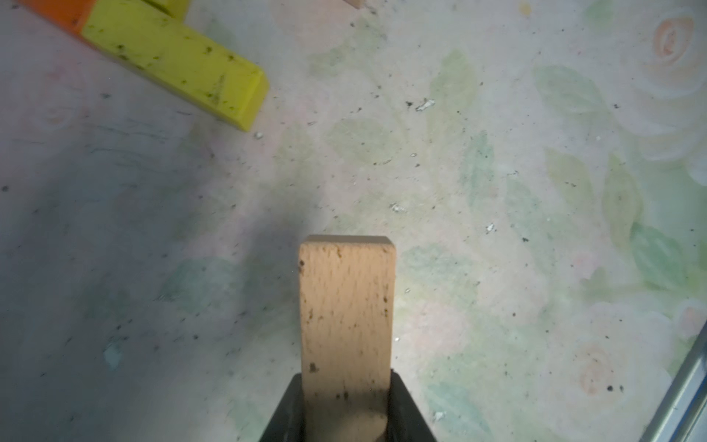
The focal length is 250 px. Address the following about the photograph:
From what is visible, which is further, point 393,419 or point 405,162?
point 405,162

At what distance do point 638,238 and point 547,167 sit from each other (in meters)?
0.071

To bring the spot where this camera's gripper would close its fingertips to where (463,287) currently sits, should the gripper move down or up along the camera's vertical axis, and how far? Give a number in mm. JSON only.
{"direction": "up", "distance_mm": 22}

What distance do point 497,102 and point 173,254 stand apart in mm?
200

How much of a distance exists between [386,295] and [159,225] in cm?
13.0

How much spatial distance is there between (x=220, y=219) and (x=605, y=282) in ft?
0.755

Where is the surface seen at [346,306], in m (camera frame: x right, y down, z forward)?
(0.000, 0.020, 0.077)

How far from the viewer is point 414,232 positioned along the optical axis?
5.63 inches

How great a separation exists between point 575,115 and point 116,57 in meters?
0.250

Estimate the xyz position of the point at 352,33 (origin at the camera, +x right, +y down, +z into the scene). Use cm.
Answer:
(0.4, -10.6, 13.9)

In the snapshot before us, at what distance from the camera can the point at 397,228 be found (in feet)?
0.468

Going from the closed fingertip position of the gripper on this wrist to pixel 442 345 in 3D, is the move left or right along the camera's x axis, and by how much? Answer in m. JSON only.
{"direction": "right", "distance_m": 0.056}

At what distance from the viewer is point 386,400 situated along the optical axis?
8.1cm

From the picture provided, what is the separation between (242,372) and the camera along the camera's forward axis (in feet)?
0.458

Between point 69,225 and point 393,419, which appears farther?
point 69,225

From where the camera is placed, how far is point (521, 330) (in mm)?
148

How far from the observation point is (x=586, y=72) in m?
0.147

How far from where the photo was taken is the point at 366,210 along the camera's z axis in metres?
0.141

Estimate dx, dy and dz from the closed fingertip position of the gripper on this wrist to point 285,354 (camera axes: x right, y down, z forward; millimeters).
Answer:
(-34, 12, 45)

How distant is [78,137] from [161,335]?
0.358 feet

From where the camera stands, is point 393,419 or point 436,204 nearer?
point 393,419

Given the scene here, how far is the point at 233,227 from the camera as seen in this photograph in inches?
5.42

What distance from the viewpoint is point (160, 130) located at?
5.30 inches

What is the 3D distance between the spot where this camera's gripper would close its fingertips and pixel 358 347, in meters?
0.024

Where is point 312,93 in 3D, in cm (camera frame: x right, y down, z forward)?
(-1.9, -7.5, 13.8)
